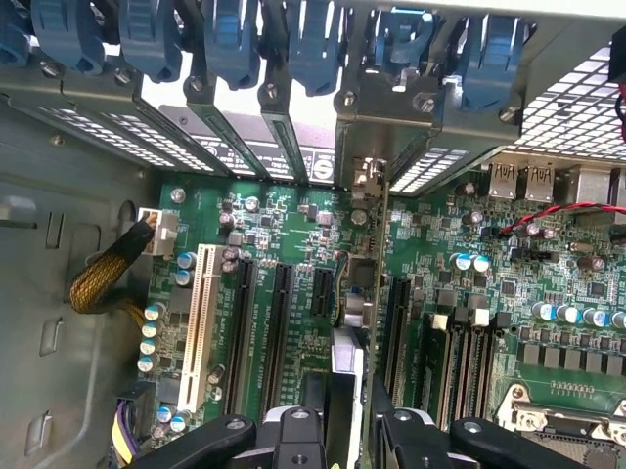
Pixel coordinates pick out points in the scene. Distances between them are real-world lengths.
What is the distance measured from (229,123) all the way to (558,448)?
22.5cm

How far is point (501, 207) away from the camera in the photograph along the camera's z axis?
204mm

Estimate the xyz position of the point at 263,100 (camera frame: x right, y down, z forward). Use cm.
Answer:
(-1.3, -3.7, 10.3)

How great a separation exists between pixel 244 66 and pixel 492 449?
0.109m

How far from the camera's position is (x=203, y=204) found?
8.38 inches

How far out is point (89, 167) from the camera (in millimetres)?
163

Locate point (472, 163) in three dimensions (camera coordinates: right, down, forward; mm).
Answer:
(55, -26, 132)

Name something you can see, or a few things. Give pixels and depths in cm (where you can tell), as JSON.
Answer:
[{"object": "gpu", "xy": [354, 322]}, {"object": "green motherboard", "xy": [293, 293], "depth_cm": 20.9}]

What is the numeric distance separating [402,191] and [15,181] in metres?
0.158

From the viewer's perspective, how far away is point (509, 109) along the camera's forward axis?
98 mm

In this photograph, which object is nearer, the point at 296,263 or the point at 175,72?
the point at 175,72

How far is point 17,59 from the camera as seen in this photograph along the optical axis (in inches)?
3.95

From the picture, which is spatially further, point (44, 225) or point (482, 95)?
point (44, 225)

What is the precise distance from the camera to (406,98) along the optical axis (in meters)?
0.098

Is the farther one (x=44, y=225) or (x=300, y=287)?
(x=300, y=287)

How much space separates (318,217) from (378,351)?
78mm

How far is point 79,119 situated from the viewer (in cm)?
12.7

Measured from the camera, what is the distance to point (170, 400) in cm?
20.5
